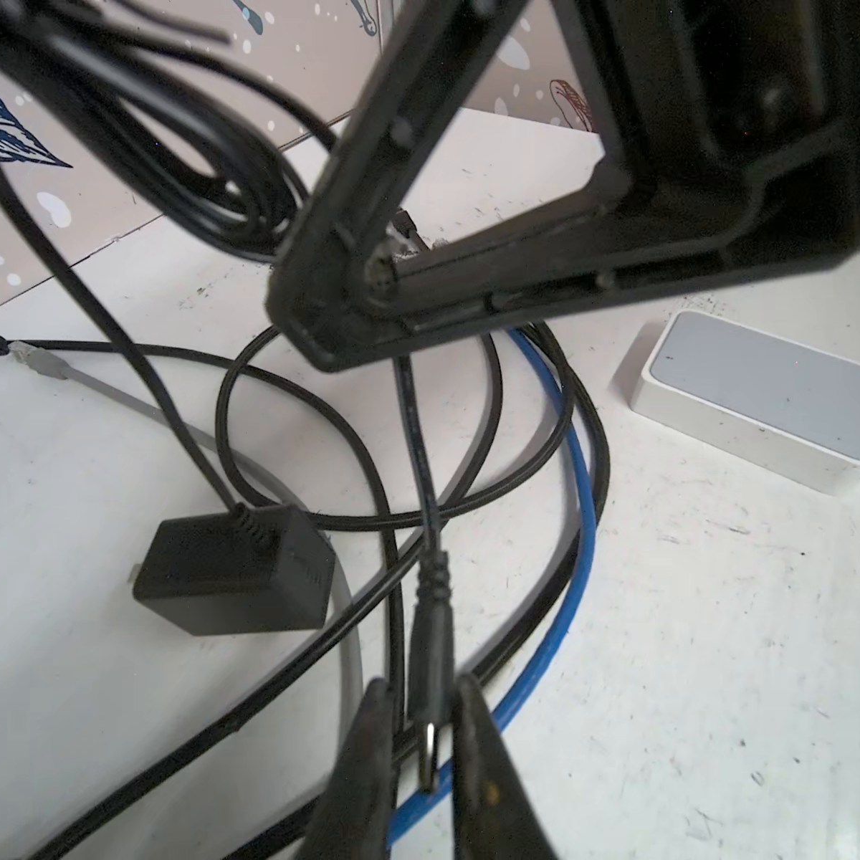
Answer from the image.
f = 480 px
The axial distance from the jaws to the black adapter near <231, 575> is 0.054 m.
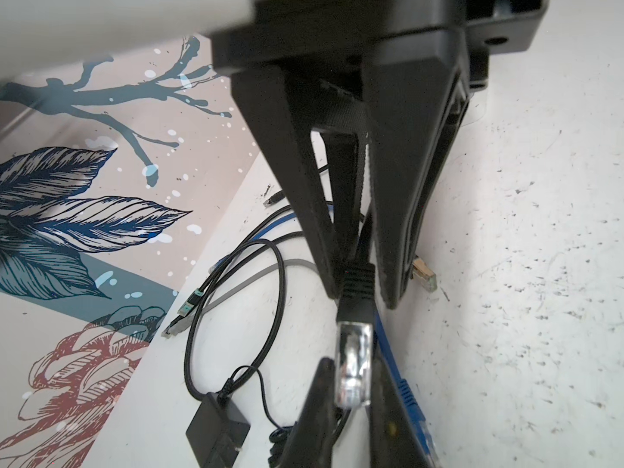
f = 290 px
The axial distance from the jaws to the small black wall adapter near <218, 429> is 0.072 m.
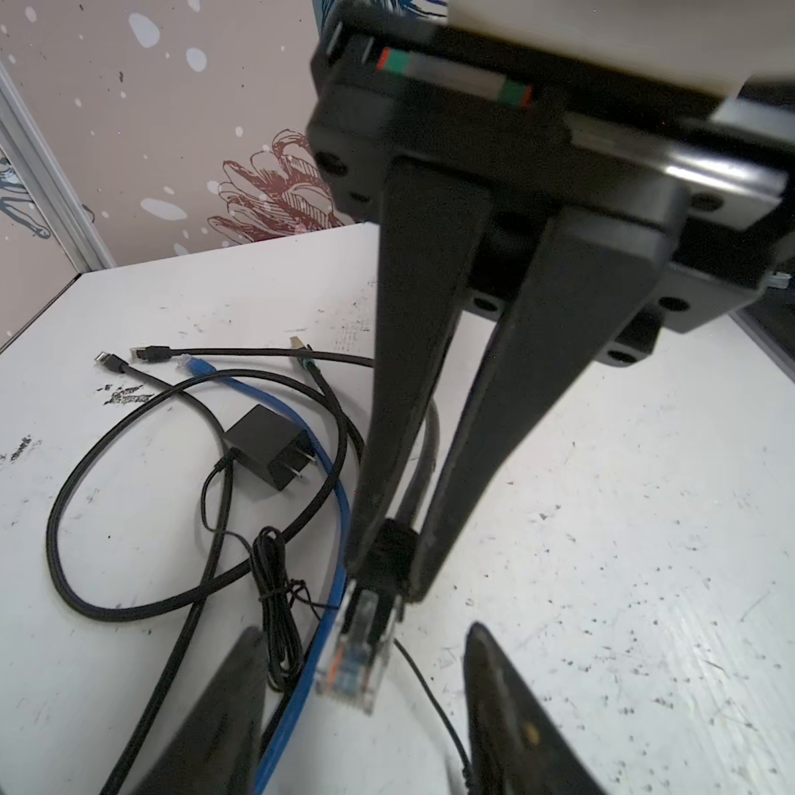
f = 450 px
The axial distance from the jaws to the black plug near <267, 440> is 0.186 m.
